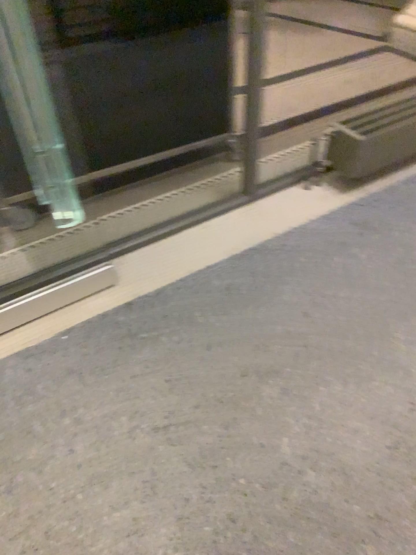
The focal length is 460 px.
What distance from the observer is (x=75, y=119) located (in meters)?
2.00

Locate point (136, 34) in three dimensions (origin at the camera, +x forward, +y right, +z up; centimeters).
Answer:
(184, -28, 95)

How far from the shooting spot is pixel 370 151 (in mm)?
2127

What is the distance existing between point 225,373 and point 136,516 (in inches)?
20.2

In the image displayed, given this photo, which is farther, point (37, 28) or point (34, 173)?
point (34, 173)

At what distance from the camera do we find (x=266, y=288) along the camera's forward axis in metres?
1.82

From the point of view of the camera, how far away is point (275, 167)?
248cm

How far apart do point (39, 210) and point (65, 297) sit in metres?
0.72

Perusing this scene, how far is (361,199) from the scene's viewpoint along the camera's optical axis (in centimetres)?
223

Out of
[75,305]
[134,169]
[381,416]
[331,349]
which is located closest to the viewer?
[381,416]

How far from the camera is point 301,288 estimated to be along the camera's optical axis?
182cm

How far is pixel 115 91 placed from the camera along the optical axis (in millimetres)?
1973

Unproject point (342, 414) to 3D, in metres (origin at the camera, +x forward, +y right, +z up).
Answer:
(1.43, 0.42, -0.44)

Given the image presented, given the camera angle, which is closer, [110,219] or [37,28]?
[37,28]

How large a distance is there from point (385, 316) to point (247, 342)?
20.9 inches

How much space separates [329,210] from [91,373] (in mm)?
1319

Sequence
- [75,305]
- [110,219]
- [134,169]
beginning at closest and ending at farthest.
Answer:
[75,305]
[110,219]
[134,169]

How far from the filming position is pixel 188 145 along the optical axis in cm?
231

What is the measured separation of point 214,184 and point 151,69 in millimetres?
654

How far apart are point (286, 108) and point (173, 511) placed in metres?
2.52

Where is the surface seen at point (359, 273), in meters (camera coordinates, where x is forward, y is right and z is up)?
(1.87, 0.62, -0.01)

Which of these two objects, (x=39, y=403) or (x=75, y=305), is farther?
(x=75, y=305)

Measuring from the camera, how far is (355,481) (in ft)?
4.21
